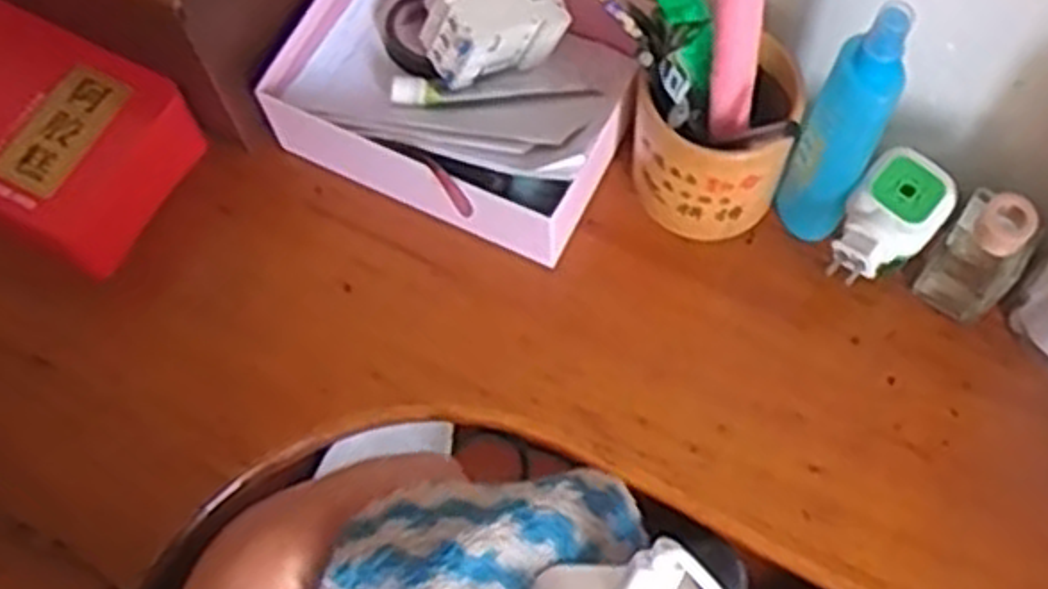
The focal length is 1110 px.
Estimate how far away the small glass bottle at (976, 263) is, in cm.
65.5
